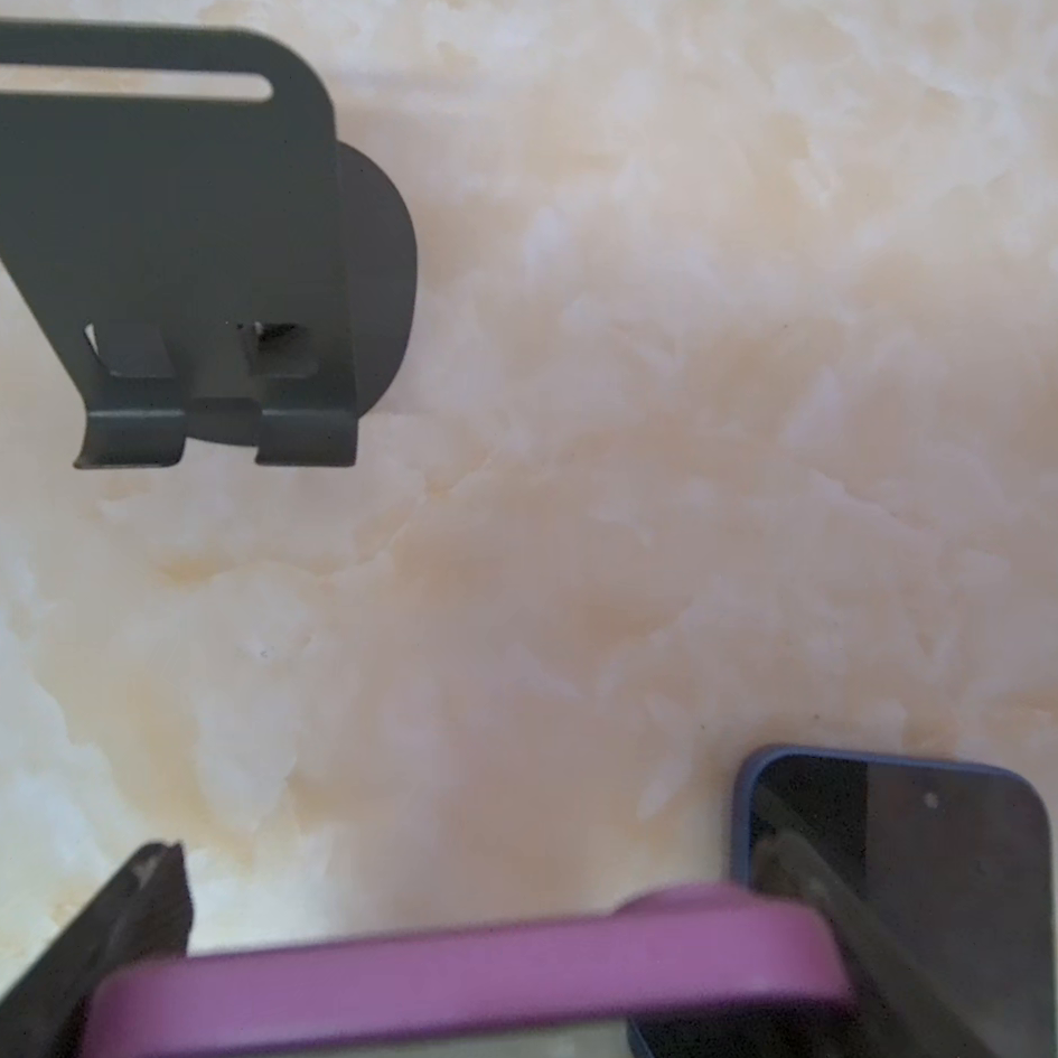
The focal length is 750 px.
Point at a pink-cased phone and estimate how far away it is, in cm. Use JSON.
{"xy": [709, 945], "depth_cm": 6.5}
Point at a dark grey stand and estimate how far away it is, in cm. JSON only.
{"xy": [202, 241], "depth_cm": 12.2}
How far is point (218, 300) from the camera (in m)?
0.135
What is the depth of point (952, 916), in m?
0.166
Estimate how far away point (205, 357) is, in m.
0.151
